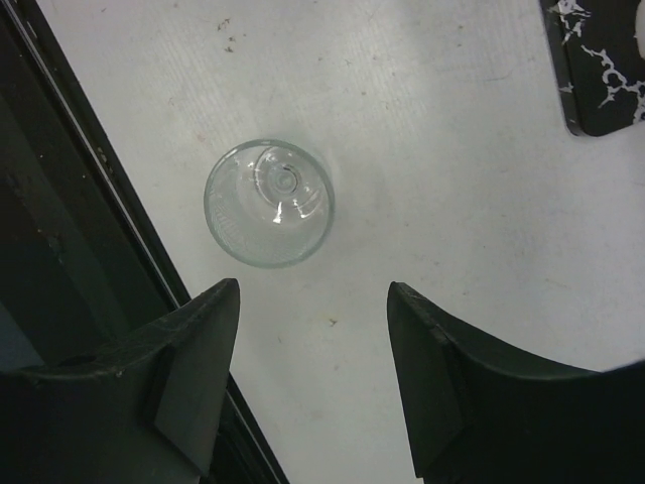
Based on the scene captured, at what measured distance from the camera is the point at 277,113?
0.295 m

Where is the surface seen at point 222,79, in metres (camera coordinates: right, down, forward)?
(-0.072, -0.118, 0.289)

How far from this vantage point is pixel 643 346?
1.132ft

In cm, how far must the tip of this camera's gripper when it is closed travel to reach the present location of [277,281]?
18.9

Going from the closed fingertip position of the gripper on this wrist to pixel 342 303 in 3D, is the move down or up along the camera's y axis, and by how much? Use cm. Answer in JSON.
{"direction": "down", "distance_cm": 3.4}

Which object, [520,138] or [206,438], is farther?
[520,138]

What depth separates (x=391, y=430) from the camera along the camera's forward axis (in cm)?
37.6

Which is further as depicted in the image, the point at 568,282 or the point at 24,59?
the point at 568,282

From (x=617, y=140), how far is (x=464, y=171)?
11.6cm

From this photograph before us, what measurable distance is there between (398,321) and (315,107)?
0.677ft

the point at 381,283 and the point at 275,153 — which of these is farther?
the point at 381,283

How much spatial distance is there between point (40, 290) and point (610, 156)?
0.476 m

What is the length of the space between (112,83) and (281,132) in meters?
0.130

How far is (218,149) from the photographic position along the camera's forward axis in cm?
30.3

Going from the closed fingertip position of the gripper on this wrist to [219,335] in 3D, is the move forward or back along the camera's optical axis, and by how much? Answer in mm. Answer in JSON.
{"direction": "back", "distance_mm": 28}

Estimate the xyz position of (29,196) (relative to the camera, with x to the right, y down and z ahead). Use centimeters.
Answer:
(-23.3, -3.6, 31.4)

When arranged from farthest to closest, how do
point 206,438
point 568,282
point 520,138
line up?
point 568,282
point 520,138
point 206,438

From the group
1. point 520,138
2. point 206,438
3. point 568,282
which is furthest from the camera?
point 568,282

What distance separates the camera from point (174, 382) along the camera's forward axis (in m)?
0.084

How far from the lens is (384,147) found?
0.987ft

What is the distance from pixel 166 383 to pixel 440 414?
5.9cm

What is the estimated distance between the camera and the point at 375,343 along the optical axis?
34.9 centimetres

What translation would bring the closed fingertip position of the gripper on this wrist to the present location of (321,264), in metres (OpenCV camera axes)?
(0.004, 0.001, 0.180)

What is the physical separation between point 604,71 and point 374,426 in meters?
0.342

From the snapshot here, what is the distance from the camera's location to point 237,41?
0.923 ft

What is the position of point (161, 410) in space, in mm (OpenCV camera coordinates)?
(-31, 34, 78)

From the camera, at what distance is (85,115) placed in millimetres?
299
